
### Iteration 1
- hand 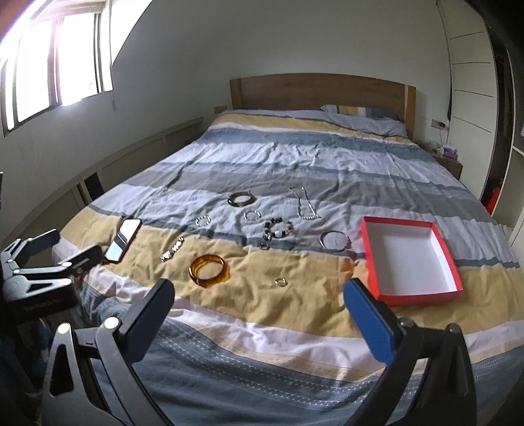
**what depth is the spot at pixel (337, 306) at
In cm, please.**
28.3 centimetres.

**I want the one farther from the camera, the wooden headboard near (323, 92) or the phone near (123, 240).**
The wooden headboard.

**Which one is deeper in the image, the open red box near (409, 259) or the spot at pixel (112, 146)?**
The spot at pixel (112, 146).

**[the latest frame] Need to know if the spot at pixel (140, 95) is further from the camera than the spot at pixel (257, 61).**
No.


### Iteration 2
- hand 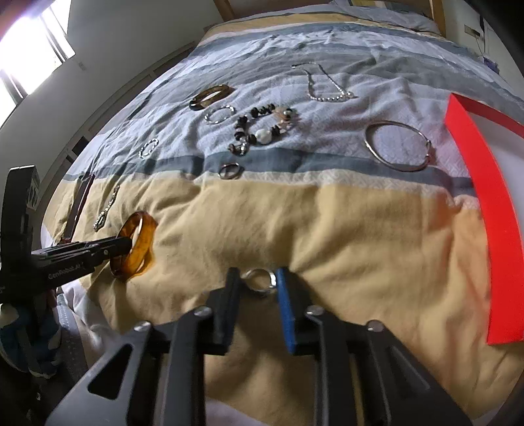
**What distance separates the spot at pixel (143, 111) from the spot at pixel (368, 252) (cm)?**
59.6 centimetres.

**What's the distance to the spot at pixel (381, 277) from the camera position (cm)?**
9.2 centimetres.

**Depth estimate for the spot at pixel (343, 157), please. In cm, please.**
14.3 centimetres.

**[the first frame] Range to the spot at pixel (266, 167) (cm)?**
77.3 centimetres.

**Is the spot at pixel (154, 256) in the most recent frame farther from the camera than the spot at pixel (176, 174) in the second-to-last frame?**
No.


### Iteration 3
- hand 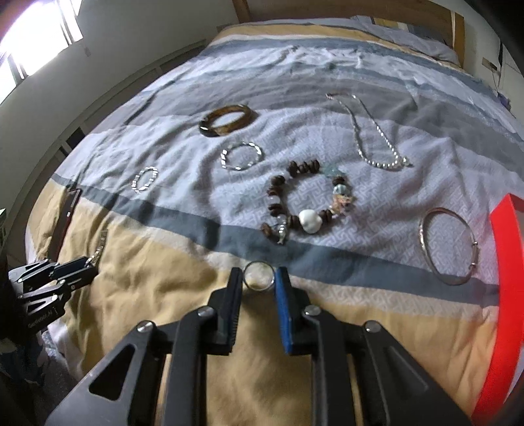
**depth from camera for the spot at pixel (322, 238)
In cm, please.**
13.2 centimetres.

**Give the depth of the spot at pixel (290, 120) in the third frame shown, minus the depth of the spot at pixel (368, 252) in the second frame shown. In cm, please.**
11.4 centimetres.


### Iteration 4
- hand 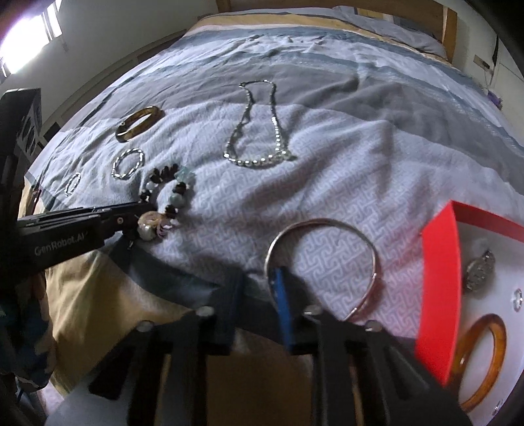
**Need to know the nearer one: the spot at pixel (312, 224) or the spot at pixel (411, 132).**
The spot at pixel (312, 224).


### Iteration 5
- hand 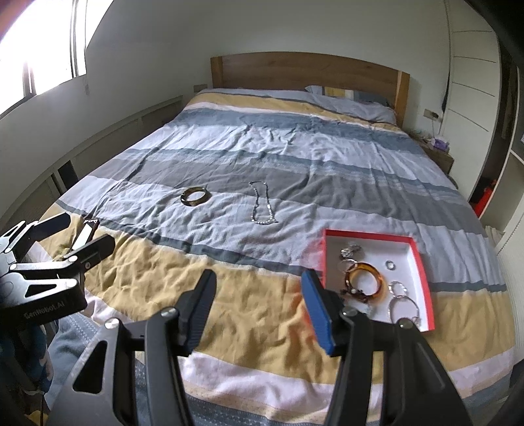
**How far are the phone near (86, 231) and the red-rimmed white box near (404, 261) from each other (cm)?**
81.9 centimetres.


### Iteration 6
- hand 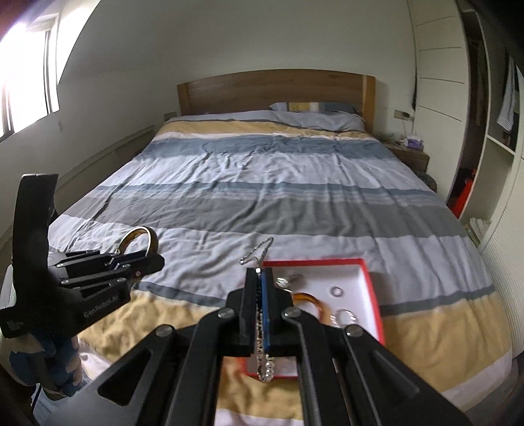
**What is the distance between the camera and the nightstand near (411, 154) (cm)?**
127.0 centimetres.

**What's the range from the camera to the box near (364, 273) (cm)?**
32.4 centimetres.

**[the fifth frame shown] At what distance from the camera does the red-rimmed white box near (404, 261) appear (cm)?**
33.7 centimetres.

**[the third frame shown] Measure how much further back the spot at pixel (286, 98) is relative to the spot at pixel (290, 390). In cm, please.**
17.1 centimetres.

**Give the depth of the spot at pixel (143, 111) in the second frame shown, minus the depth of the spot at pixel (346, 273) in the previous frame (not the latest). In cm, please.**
9.6 centimetres.

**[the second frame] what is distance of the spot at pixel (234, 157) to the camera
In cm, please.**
17.9 centimetres.

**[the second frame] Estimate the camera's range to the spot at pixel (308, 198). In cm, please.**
13.1 centimetres.

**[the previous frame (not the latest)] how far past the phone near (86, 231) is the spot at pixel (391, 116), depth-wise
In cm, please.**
73.7 centimetres.

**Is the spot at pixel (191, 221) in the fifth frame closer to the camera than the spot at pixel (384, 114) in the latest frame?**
Yes.

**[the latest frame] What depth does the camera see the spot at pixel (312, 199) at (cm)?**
57.8 centimetres.

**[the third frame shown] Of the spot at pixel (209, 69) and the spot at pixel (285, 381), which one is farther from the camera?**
The spot at pixel (209, 69).

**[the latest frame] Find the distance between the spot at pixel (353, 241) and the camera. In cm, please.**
42.5 centimetres.

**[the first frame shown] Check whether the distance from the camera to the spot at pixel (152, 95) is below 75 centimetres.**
No.

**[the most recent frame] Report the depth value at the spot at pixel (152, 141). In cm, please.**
133.3 centimetres.

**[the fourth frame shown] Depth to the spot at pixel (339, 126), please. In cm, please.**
15.7 centimetres.

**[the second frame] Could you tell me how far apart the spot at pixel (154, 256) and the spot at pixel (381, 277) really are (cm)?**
15.9 centimetres.

